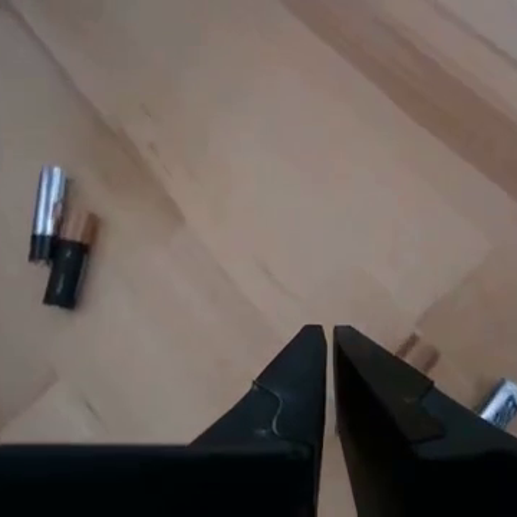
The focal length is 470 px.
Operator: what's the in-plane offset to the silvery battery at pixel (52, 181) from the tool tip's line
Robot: Left: 12.7 cm, then up: 1.1 cm
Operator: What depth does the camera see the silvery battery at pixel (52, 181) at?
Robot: Roughly 23.5 cm
